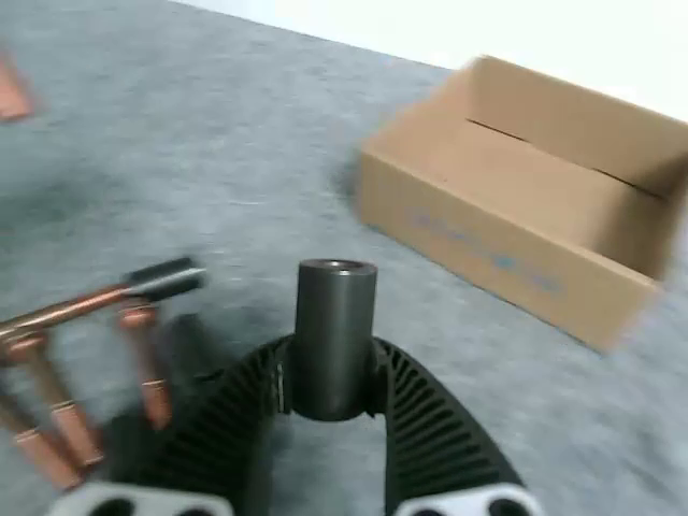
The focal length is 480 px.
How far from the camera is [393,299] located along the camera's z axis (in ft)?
0.825

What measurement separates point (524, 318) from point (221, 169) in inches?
8.09

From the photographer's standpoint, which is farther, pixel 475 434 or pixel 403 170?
pixel 403 170

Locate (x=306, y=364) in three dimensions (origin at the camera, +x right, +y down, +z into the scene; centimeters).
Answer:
(-1.2, 2.5, 11.4)

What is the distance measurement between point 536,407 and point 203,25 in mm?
439

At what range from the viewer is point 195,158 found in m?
0.321

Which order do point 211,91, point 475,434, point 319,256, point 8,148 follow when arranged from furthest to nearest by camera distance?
point 211,91, point 8,148, point 319,256, point 475,434

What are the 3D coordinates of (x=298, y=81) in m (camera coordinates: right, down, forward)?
(-0.049, -0.146, 0.400)

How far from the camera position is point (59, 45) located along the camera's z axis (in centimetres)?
41.9

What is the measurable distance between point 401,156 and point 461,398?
15.0 centimetres

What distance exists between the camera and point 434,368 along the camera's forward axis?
22.6cm

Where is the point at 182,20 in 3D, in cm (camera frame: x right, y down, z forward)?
(-16.8, -22.7, 46.5)

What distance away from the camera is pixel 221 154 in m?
0.326

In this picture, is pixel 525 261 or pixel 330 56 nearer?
pixel 525 261

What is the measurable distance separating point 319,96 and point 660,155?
24.2 centimetres

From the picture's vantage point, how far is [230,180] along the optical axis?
0.309 m

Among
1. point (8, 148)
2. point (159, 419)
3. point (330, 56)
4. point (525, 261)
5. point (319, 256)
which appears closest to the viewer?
point (159, 419)

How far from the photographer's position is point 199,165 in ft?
1.040

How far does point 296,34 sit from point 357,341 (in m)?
0.419

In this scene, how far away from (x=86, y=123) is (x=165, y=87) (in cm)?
6.7

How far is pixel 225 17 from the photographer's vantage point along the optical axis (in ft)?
1.559

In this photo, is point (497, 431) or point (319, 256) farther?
point (319, 256)

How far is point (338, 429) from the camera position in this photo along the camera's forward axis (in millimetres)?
203
